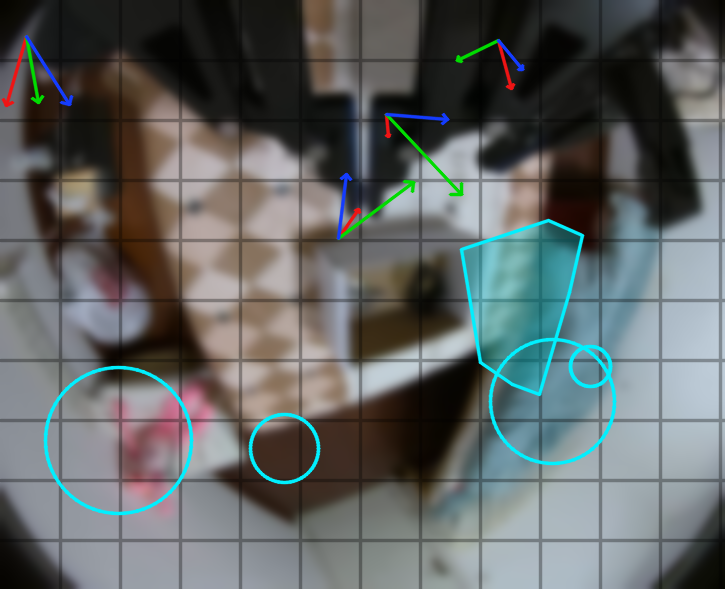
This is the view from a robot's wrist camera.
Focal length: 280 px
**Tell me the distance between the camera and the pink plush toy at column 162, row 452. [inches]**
About 19.0 inches

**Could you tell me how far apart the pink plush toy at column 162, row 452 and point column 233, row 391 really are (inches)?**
About 19.7 inches

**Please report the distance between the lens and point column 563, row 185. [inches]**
About 47.6 inches

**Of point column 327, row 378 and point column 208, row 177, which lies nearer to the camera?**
Point column 208, row 177

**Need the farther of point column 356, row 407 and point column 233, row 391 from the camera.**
Point column 356, row 407

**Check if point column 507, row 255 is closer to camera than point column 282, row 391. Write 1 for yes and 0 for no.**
0

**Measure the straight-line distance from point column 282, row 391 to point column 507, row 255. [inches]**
About 16.4 inches

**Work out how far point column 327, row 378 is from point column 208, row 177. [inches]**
About 11.7 inches

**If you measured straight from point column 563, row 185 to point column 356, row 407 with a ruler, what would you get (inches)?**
About 63.1 inches

